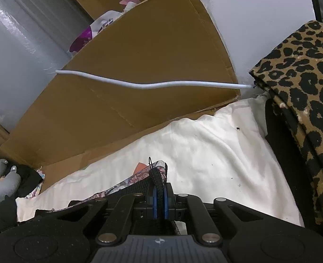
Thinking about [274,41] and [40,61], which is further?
[40,61]

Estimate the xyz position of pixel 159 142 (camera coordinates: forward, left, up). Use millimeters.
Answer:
(304, 3, -18)

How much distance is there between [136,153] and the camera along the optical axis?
12.86 inches

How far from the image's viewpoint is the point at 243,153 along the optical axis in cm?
20.7

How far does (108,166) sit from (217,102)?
25.0 centimetres

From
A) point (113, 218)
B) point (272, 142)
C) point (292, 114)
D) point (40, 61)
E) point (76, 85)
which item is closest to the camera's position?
point (113, 218)

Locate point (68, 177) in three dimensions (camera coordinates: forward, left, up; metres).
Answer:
(0.425, 0.257, -0.123)

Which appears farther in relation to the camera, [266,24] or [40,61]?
[40,61]

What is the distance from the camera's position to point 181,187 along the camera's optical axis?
0.24 meters

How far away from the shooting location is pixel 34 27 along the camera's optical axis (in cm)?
32.3

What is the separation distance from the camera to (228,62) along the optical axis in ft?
0.82

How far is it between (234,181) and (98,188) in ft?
0.87

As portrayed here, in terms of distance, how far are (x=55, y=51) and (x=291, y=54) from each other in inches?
20.42

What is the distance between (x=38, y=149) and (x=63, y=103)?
1.043 ft

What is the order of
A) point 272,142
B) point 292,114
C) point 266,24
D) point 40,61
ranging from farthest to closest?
point 40,61 > point 266,24 > point 272,142 > point 292,114

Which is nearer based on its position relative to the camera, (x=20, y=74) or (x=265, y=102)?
(x=265, y=102)

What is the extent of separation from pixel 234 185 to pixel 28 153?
2.480 ft

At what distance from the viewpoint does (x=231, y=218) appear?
0.06 m

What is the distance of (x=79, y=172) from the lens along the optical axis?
16.03 inches

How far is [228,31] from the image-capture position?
0.753 ft

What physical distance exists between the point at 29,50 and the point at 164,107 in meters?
0.39

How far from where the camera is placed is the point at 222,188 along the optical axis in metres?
0.20

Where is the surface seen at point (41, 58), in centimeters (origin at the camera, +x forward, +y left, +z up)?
(35.1, 31.1, 19.7)
